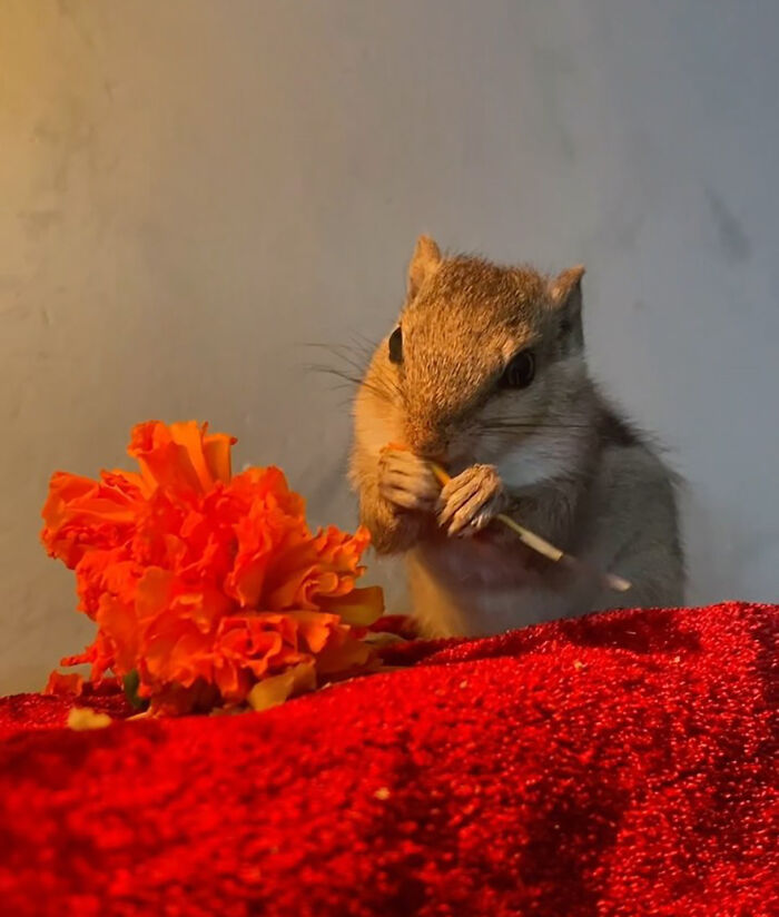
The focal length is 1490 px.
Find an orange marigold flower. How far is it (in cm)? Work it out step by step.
Location: (208, 574)
Endpoints: (51, 487), (365, 664)
Span in pixels = √((365 - 51)² + (664 - 487)²) = 360 px
True span ≈ 5.9 cm
Distance = focal length · true span / span in pixels = 1490 · 5.9 / 360 = 24.4 cm
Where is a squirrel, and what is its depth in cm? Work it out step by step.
Location: (506, 453)
Endpoints: (416, 243), (577, 613)
Span in pixels = √((577 - 416)² + (613 - 243)²) = 404 px
True span ≈ 8.4 cm
Distance = focal length · true span / span in pixels = 1490 · 8.4 / 404 = 31.0 cm
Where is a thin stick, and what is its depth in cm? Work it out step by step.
Location: (545, 544)
Endpoints: (432, 469), (625, 591)
Span in pixels = √((625 - 432)² + (591 - 469)²) = 228 px
True span ≈ 4.3 cm
Distance = focal length · true span / span in pixels = 1490 · 4.3 / 228 = 28.1 cm
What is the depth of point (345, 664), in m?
0.254
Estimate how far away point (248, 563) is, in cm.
23.8
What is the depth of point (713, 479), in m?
0.429
